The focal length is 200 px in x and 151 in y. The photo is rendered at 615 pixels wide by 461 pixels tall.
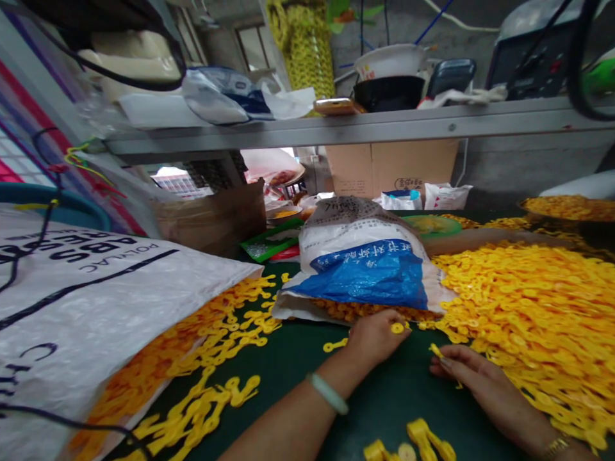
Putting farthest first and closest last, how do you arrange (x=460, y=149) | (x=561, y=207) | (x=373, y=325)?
(x=460, y=149) → (x=561, y=207) → (x=373, y=325)

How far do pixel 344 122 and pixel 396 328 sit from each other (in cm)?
44.3

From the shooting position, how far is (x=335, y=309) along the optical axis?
17.86 inches

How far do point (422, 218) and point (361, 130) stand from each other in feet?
2.543

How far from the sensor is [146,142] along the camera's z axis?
0.464 metres

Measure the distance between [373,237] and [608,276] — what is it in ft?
1.470

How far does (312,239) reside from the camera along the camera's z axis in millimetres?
566

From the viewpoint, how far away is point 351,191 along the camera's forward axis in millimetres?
2421

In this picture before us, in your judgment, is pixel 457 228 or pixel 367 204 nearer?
pixel 367 204

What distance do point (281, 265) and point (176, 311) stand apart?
39.5cm

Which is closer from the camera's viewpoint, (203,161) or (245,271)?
(245,271)

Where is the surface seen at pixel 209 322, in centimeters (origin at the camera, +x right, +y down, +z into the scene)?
(-20.1, 26.4, 50.5)

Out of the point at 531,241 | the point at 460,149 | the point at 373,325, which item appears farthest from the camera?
the point at 460,149

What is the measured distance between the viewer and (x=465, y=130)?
241 millimetres

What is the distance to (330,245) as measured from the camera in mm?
496

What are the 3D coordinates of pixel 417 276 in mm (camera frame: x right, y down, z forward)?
(223, 127, 375)

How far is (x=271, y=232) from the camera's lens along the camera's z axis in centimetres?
84.2

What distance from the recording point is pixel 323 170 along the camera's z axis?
2358 millimetres

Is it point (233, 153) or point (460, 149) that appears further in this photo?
point (460, 149)

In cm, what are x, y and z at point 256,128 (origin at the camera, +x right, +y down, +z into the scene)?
(-7.8, -22.3, 36.2)

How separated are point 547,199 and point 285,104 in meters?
1.093

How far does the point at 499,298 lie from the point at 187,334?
63.6cm

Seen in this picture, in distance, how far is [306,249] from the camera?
1.839ft
